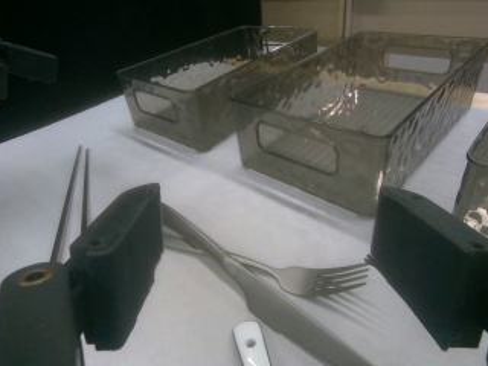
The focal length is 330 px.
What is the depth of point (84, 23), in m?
0.917
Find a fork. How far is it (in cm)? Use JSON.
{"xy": [304, 281], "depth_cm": 23.0}
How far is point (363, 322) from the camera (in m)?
0.202
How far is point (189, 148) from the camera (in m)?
0.401
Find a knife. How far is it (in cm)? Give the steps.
Pixel: (290, 322)
Opposite edges: (248, 306), (265, 284)
Size in pixels = √((265 − 248)² + (306 − 284)²) = 28 px
Real size ≈ 1.8 cm
Depth = focal length × real size / size in pixels = 330 × 1.8 / 28 = 21.2 cm
